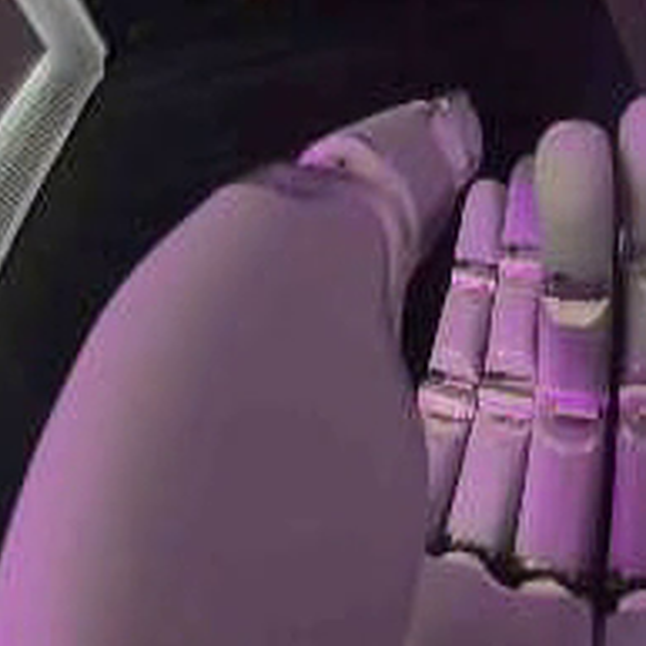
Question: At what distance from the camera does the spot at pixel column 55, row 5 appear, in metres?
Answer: 1.49

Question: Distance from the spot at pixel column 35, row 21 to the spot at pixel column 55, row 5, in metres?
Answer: 0.12

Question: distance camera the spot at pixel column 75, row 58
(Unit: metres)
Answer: 1.58

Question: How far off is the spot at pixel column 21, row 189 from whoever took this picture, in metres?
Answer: 1.39

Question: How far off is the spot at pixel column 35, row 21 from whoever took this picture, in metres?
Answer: 1.43

